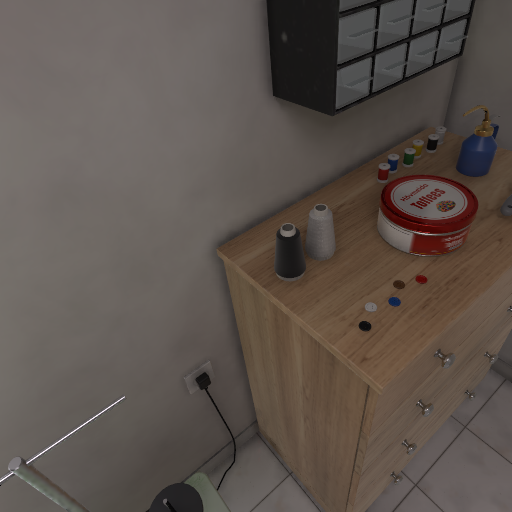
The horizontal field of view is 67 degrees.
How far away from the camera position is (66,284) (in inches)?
27.05

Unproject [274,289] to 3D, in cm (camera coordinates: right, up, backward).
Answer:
(3.6, -6.5, -75.2)

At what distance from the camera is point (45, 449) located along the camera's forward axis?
34.7 centimetres

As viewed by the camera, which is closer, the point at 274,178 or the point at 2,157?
the point at 2,157

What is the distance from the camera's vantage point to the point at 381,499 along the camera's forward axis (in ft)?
4.243

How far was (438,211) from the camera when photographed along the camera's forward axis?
0.754 metres

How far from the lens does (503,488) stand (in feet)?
4.206

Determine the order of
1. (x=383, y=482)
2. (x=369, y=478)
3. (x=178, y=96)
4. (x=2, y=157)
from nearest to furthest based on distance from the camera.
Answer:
(x=2, y=157) → (x=178, y=96) → (x=369, y=478) → (x=383, y=482)

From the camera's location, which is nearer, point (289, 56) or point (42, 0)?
point (42, 0)

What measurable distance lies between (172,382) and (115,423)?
0.534 ft

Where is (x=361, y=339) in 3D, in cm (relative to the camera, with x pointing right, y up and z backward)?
(17.6, -13.9, -64.9)

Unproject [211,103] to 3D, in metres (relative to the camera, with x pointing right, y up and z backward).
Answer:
(-0.079, 0.272, -0.693)

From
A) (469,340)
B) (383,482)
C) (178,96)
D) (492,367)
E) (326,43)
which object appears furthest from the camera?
(492,367)

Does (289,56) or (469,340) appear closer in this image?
(289,56)

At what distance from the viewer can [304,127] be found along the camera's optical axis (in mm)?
868

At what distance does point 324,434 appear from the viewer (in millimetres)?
923

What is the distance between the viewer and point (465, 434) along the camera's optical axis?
141.8cm

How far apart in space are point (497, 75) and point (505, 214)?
0.504 m

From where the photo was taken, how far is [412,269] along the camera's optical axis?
755mm

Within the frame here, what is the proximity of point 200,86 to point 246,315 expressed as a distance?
52.8 cm

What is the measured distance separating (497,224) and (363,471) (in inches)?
24.25

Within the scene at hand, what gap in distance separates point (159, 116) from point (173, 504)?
61.1 cm

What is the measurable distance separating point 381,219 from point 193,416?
0.800 meters
